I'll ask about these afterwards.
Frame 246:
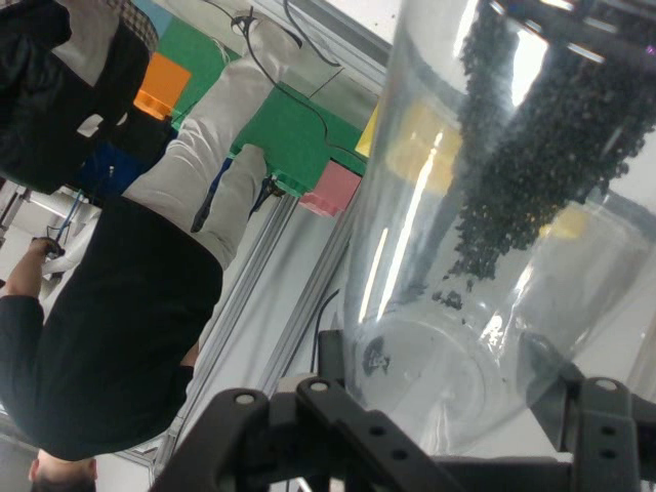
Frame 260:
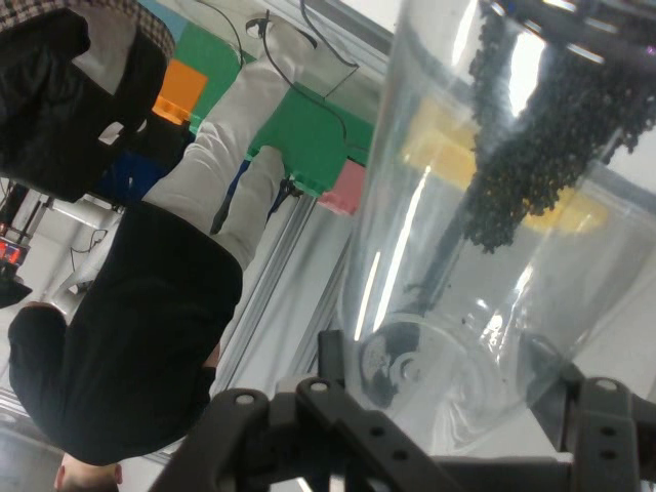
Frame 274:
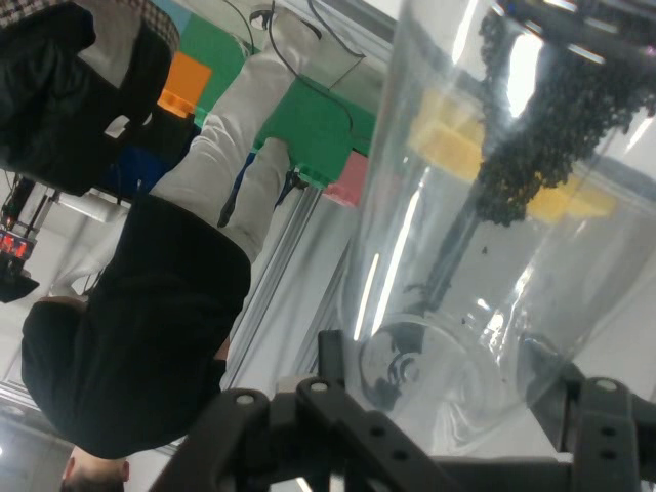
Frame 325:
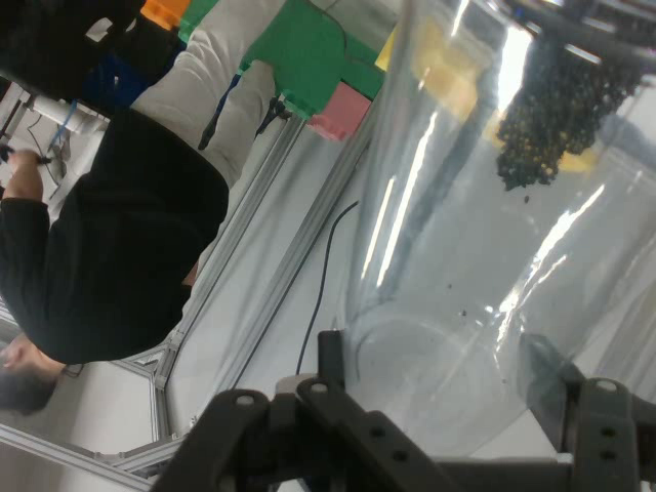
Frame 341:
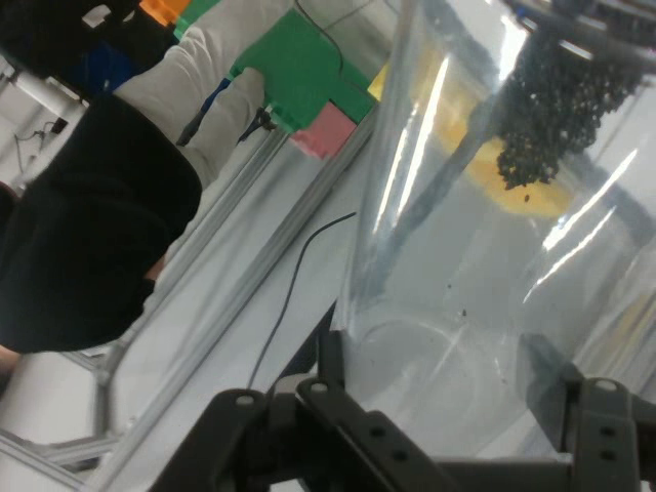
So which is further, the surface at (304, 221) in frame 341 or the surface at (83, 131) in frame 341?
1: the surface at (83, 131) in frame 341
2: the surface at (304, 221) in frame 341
2: the surface at (304, 221) in frame 341
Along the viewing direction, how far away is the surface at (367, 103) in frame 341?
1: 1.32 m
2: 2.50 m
2: 2.50 m
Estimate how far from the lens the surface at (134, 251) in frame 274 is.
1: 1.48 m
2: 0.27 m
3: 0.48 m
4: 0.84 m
1: 1.48 m
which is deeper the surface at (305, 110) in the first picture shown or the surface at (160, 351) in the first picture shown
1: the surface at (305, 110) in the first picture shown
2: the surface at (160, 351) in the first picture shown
1: the surface at (305, 110) in the first picture shown
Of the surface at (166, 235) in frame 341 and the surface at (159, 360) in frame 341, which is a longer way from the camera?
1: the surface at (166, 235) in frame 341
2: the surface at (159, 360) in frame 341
2: the surface at (159, 360) in frame 341
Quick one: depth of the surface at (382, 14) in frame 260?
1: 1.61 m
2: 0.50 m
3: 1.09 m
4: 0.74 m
2: 0.50 m
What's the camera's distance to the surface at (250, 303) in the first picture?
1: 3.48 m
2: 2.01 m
1: 3.48 m
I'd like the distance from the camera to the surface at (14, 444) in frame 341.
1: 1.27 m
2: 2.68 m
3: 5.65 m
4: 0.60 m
2: 2.68 m
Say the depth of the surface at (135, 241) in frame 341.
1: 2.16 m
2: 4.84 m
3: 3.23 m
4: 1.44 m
4: 1.44 m
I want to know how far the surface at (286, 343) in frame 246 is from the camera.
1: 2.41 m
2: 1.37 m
1: 2.41 m
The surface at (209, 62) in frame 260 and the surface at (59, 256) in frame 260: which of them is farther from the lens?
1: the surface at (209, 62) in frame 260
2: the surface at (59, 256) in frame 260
2: the surface at (59, 256) in frame 260
